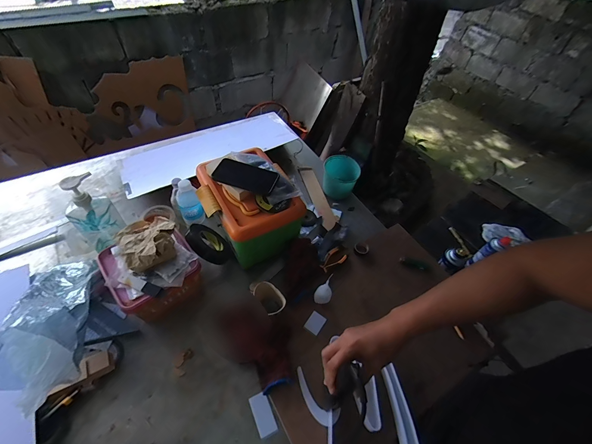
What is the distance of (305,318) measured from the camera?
2.384ft

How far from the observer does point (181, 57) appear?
1565 millimetres

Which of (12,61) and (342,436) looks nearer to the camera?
(342,436)

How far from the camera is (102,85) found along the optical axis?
4.762 ft

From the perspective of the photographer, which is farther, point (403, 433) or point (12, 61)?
point (12, 61)

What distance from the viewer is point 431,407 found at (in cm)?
63.5

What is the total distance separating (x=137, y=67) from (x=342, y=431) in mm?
1797

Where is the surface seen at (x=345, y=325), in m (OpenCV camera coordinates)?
(0.126, 0.259, 0.718)

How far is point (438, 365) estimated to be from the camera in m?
0.66

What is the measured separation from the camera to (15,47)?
3.939 feet

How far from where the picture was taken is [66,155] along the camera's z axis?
152.4cm

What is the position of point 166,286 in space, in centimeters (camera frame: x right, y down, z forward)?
(-28.5, 14.2, 62.9)

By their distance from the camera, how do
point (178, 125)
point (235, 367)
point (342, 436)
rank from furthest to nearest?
point (178, 125)
point (235, 367)
point (342, 436)

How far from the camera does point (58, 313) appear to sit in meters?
0.52

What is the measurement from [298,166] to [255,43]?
1097mm

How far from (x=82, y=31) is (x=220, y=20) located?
0.66 metres

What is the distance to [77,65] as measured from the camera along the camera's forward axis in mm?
1346

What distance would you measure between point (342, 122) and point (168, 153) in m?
1.08

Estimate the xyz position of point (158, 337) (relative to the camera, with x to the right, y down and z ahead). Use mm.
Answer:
(-336, 283, 701)

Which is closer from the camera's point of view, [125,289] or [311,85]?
[125,289]

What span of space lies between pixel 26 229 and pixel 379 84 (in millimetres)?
1634

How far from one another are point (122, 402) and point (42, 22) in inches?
60.30

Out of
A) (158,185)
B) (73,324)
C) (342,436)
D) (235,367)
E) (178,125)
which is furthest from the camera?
(178,125)
